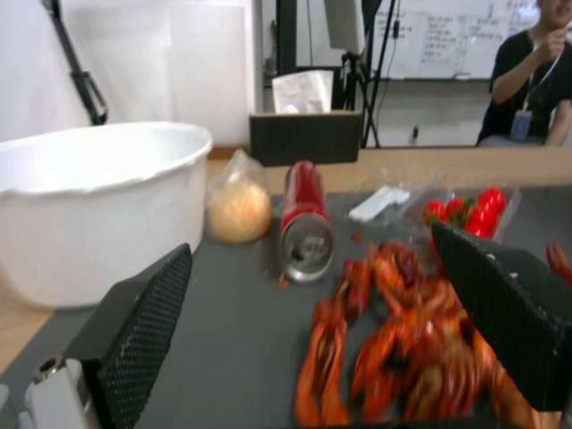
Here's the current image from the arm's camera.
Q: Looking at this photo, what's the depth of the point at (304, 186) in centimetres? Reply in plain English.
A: The picture puts the point at (304, 186) at a depth of 30.6 cm.
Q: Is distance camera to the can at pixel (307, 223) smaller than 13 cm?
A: nope
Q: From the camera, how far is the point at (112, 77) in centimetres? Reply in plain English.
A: The camera sees the point at (112, 77) at a depth of 61.9 cm.
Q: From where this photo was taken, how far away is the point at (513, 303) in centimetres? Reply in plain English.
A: Measured from the camera, the point at (513, 303) is 7.7 cm away.
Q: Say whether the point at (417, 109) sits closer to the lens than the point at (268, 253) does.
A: nope
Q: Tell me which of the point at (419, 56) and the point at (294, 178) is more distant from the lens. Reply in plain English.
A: From the camera's viewpoint, the farther of the point at (419, 56) and the point at (294, 178) is the point at (419, 56).
